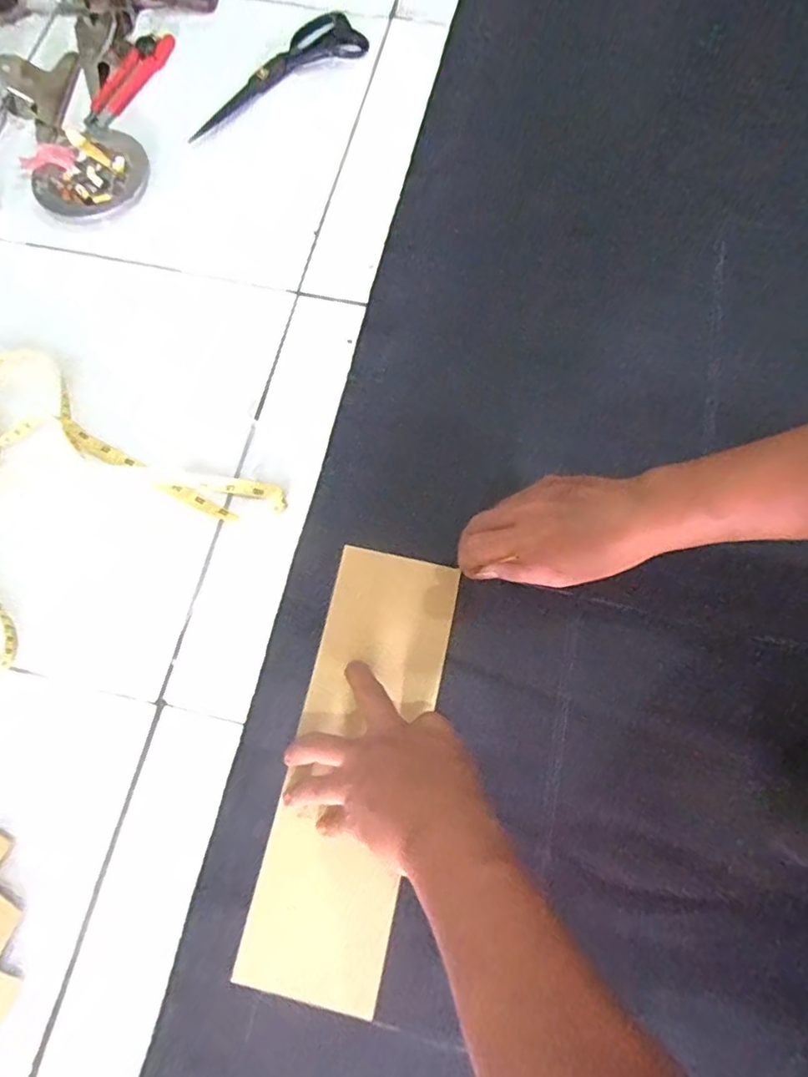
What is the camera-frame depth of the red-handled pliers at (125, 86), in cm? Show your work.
Edges: (169, 33), (85, 125)
Physical size parallel to the image plane ≈ 13.8 cm
Size in the image = √((169 − 85)² + (125 − 33)²) = 125 px
Focal length ≈ 580 px
Depth = focal length × physical size / size in the image = 580 × 13.8 / 125 = 64.0 cm
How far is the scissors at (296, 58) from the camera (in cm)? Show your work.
Edges: (190, 136), (369, 46)
Physical size parallel to the image plane ≈ 22.4 cm
Size in the image = √((369 − 190)² + (136 − 46)²) = 200 px
Depth = focal length × physical size / size in the image = 580 × 22.4 / 200 = 65.0 cm
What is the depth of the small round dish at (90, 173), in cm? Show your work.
Edges: (30, 174), (149, 173)
Physical size parallel to the image plane ≈ 12.4 cm
Size in the image = √((149 − 30)² + (174 − 173)²) = 119 px
Depth = focal length × physical size / size in the image = 580 × 12.4 / 119 = 60.4 cm
